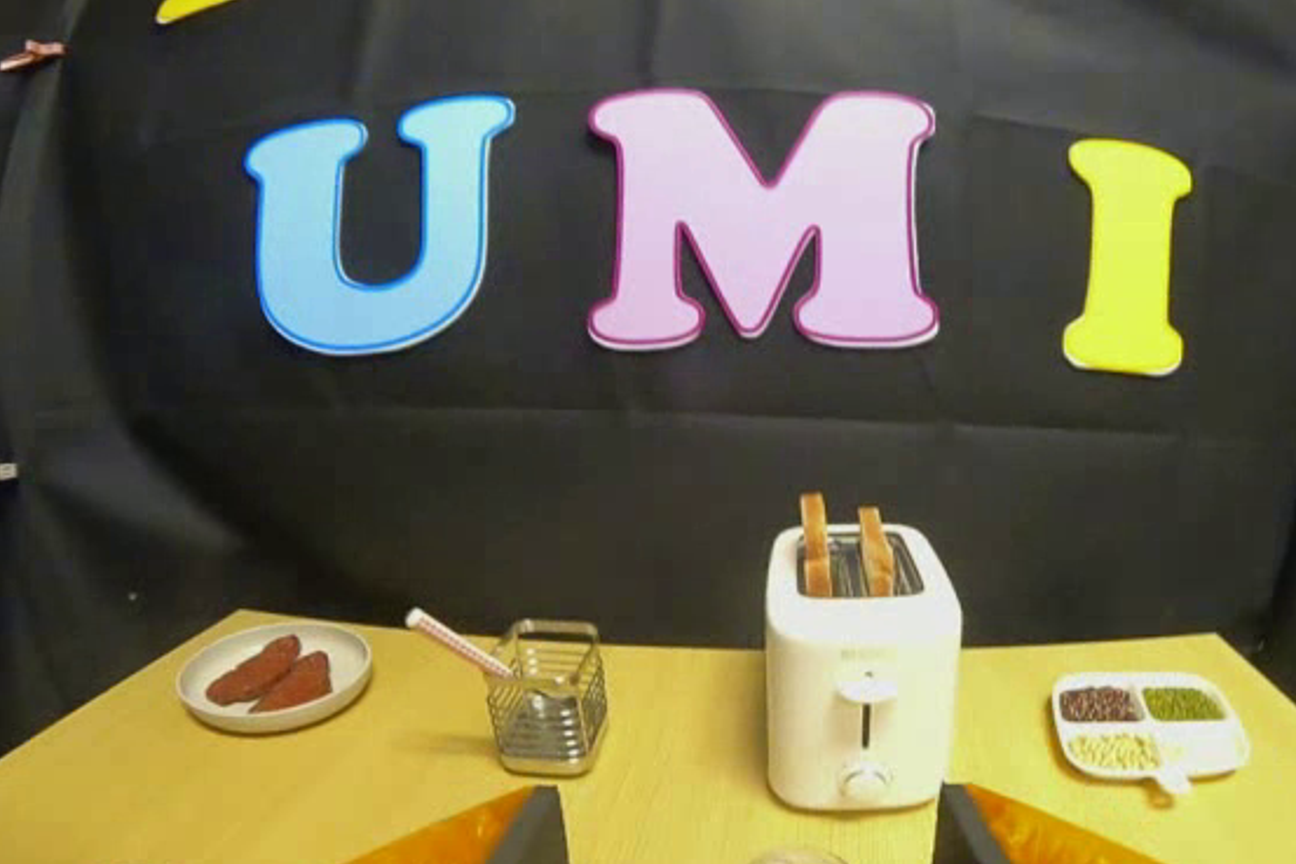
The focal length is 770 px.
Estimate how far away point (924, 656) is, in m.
0.426
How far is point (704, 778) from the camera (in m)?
0.505
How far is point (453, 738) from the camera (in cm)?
54.6
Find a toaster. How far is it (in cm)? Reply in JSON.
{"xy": [856, 645], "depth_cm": 42.7}
